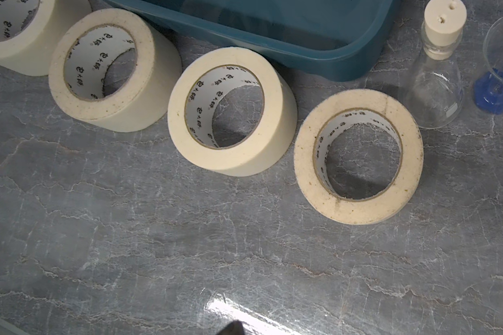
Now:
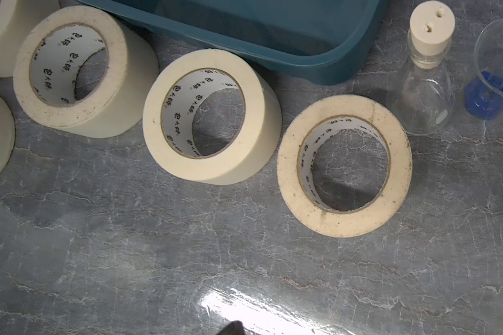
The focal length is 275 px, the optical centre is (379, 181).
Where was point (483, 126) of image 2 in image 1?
[491, 120]
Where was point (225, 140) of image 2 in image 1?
[243, 134]
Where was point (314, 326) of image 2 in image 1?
[327, 314]
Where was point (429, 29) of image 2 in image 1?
[442, 20]
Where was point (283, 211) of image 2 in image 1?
[297, 201]
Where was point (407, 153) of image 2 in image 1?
[419, 144]
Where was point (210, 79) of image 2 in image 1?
[230, 76]
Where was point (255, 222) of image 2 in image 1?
[270, 212]
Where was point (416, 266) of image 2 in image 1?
[426, 256]
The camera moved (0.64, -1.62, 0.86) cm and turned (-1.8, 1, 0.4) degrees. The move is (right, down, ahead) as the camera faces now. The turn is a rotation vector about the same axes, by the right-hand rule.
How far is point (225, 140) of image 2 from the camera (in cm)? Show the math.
Same point in image 1: (243, 134)
Lens distortion: small
Without the rotation = (243, 134) rotated by (1.8, -1, -0.4) degrees = (236, 126)
Shift in y = 126 - 140 = -14 px
Pixels from centre = 126 - 181 = -55 px
Depth = (focal length · move down - pixels from centre · move ahead) / shift = (275 · (-1.62) - (-55) · 0.86) / (-14) = (-445.5 - (-47.3)) / (-14) = -398.2 / (-14) = 28.4 cm
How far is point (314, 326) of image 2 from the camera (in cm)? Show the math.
Same point in image 1: (327, 314)
Lens distortion: small, but non-square pixels can throw off triangulation
Estimated depth ≈ 25.5 cm
